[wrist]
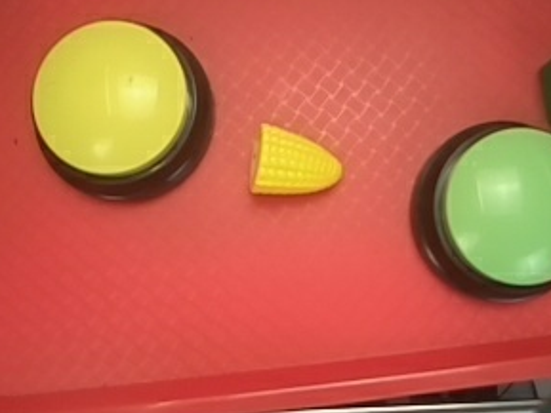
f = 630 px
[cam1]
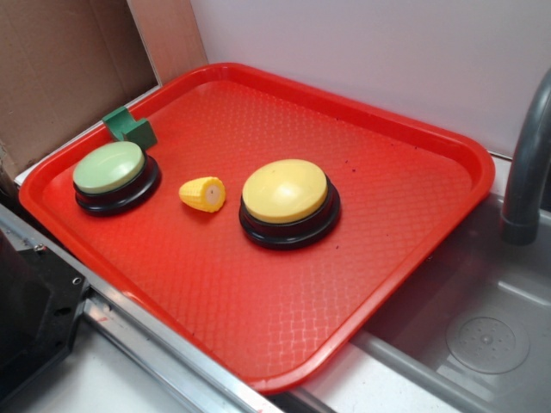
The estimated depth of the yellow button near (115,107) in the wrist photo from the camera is 28 centimetres.
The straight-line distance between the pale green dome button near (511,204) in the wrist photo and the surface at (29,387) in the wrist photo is 24 centimetres.
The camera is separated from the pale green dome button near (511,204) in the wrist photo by 27 centimetres.
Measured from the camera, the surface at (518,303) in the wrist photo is 29 centimetres away.
